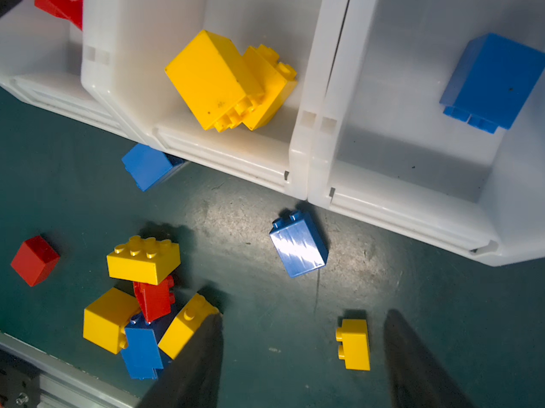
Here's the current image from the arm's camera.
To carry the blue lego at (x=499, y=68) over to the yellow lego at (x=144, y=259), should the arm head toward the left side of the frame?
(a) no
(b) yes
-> b
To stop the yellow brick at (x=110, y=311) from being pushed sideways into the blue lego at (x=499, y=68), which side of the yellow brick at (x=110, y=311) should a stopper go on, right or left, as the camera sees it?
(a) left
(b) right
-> b
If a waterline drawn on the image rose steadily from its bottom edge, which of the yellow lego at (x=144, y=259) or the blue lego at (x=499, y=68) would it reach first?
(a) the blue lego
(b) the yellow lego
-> b
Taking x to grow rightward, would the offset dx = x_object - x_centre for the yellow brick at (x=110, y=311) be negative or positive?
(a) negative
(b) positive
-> a
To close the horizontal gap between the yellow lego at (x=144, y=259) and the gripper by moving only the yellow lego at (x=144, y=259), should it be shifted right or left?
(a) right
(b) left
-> a
